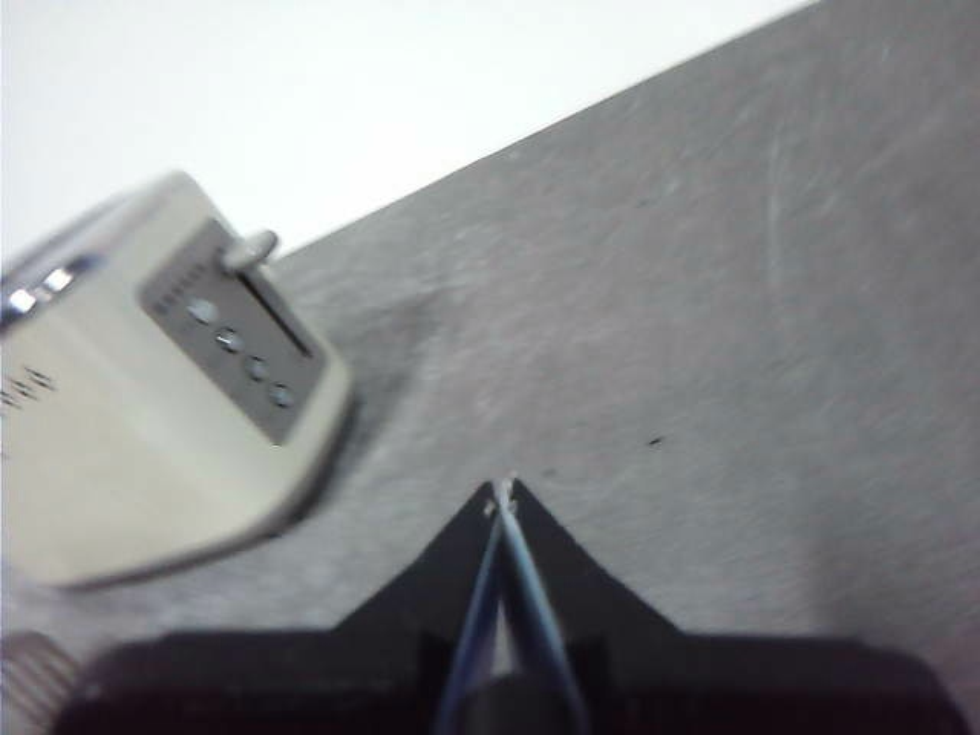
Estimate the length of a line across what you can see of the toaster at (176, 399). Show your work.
True size: about 22.2 cm
Opposite edges: (172, 175), (179, 562)
Size in the image = sqrt((179 - 172)^2 + (562 - 175)^2) = 387 px
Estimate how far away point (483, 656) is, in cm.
10.1
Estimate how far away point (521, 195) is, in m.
0.636
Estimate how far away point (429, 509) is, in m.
0.353
